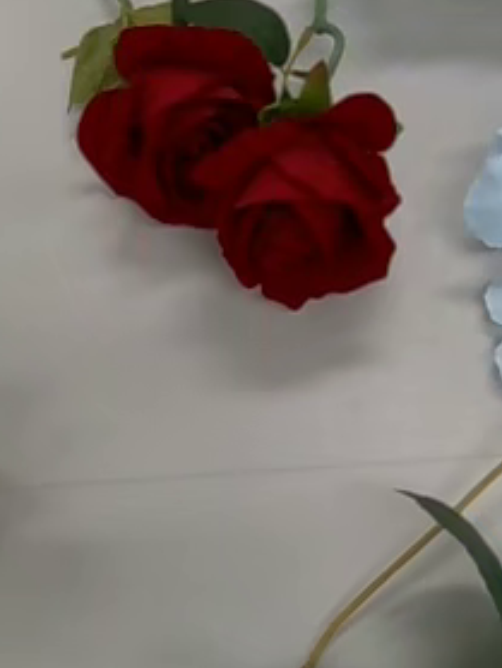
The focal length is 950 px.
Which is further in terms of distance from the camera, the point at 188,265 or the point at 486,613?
the point at 188,265

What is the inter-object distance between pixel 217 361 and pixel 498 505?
13.5cm

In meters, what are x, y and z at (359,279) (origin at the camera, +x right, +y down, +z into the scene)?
(0.044, -0.021, 0.399)

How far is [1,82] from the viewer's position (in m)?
0.514

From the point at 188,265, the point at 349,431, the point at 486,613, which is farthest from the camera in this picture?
the point at 188,265

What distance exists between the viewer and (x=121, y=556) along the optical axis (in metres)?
0.381

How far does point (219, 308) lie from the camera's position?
43.5 cm

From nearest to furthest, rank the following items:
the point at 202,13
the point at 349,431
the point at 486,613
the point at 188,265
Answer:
the point at 486,613 → the point at 349,431 → the point at 188,265 → the point at 202,13

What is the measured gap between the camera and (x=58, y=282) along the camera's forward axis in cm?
45.0

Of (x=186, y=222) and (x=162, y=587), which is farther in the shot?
(x=186, y=222)

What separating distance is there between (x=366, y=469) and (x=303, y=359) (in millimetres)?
58

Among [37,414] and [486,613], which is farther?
[37,414]

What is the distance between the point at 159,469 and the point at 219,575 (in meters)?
0.054

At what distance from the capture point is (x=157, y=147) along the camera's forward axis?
39.8cm

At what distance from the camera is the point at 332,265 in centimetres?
39.3

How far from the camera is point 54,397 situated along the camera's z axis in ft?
1.379

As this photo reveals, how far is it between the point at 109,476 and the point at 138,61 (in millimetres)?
173

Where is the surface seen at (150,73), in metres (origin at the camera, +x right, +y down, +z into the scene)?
(-0.041, -0.105, 0.402)

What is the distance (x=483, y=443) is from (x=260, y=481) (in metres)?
0.094

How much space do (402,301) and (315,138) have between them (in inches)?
3.55

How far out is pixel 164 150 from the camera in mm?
401

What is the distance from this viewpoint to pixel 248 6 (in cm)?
51.3

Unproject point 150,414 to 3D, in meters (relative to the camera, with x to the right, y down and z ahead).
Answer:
(-0.044, 0.036, 0.412)
